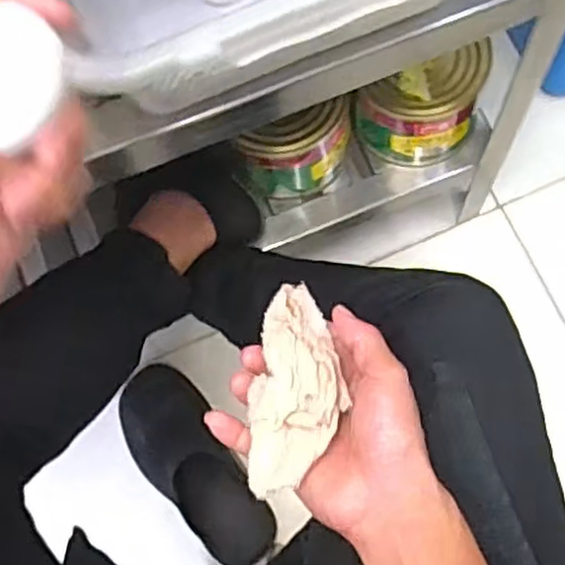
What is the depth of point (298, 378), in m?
0.40
